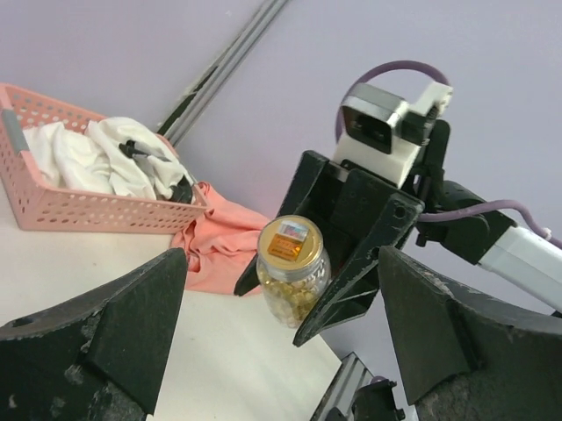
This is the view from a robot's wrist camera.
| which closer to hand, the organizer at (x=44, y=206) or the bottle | bottle |
